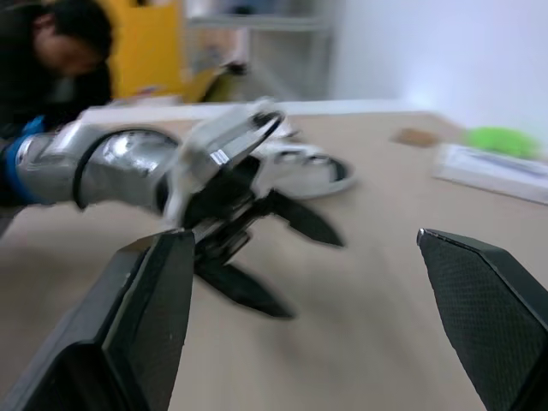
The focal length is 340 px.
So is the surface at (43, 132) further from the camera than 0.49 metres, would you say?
No.
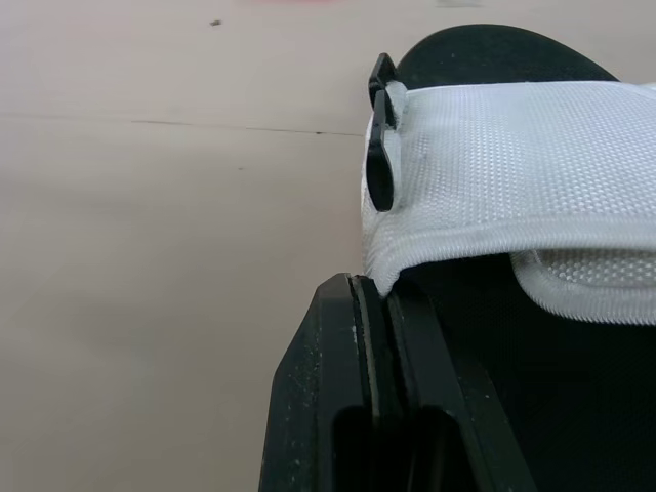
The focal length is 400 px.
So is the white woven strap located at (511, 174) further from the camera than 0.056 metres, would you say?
Yes.
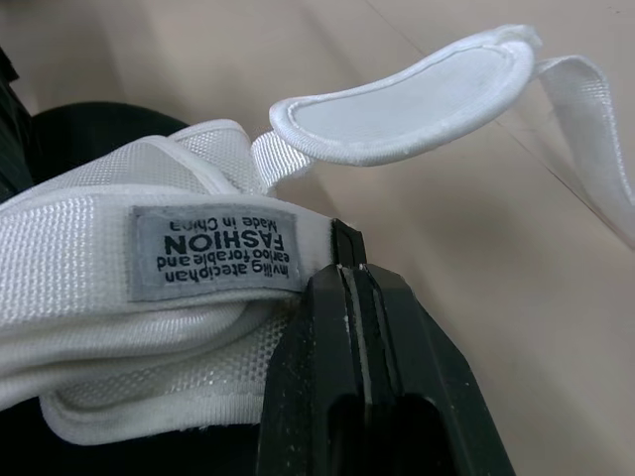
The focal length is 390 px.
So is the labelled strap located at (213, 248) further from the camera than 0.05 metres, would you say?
Yes.
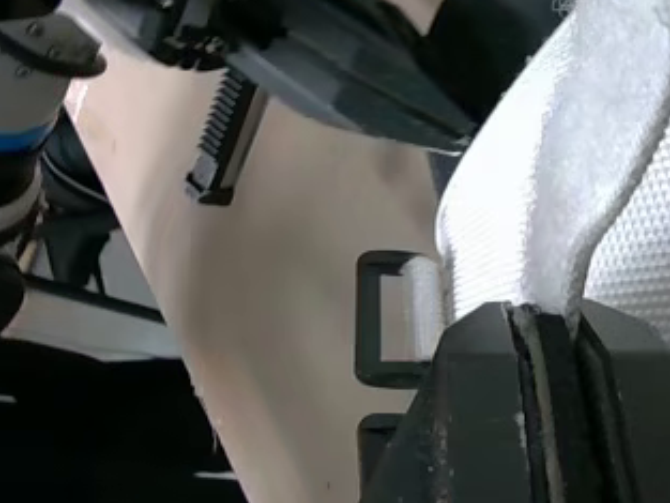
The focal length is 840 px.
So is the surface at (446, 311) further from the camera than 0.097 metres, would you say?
Yes.
